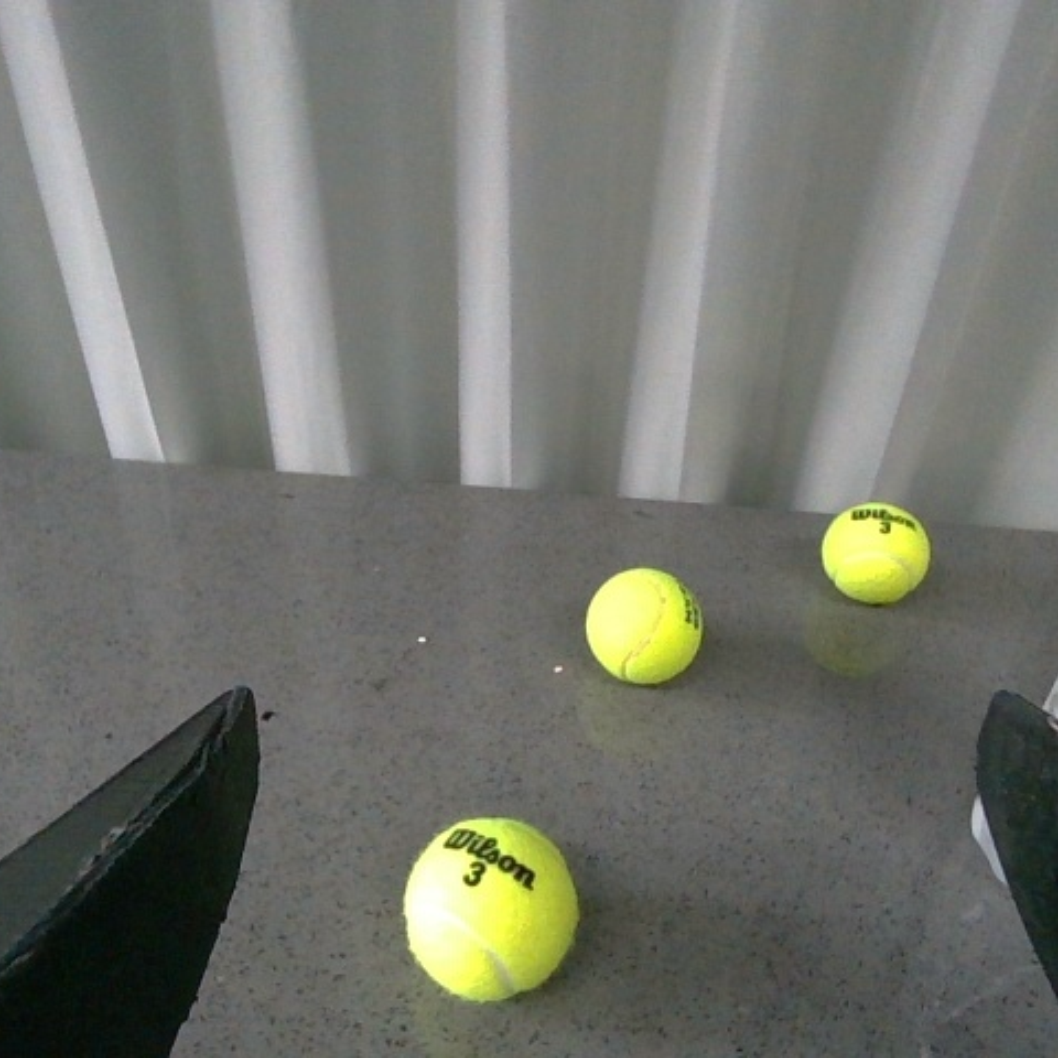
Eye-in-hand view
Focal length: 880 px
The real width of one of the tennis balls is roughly 2.7 inches.
